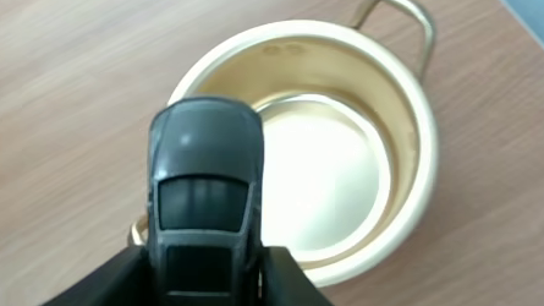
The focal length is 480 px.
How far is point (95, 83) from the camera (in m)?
0.405
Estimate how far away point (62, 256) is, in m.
0.356
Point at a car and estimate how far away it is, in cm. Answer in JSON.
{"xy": [207, 191], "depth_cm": 10.2}
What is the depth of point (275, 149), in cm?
34.8
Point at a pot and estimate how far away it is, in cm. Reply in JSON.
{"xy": [408, 205], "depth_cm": 25.3}
